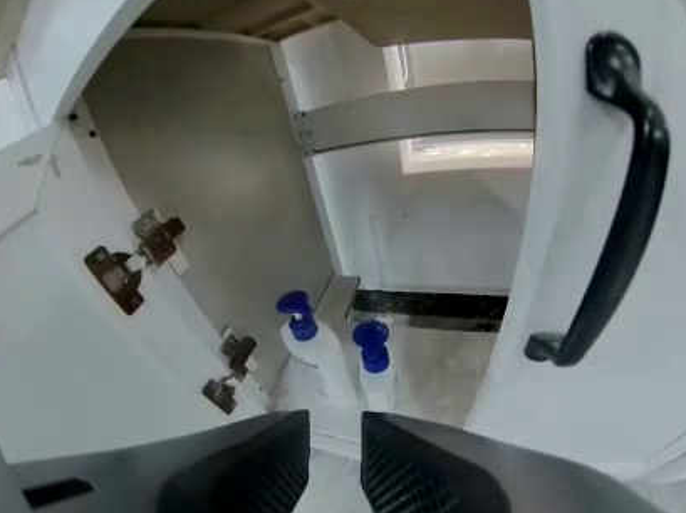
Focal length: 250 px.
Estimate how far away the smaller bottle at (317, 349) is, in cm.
29.9
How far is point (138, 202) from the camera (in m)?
0.188
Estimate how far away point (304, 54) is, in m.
0.378
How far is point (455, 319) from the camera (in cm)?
62.3
